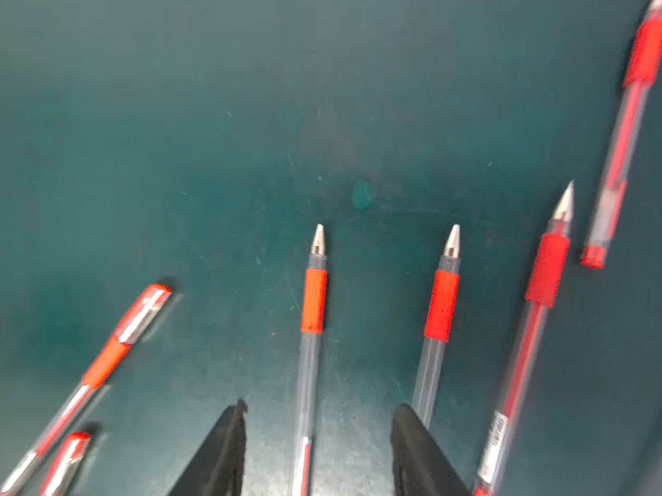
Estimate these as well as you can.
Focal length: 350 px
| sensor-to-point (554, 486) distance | 0.157 metres |
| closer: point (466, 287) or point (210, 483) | point (210, 483) |
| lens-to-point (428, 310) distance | 0.178 metres |
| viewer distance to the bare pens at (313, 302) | 0.187 metres |
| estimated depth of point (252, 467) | 0.183 metres |
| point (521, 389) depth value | 0.164 metres |
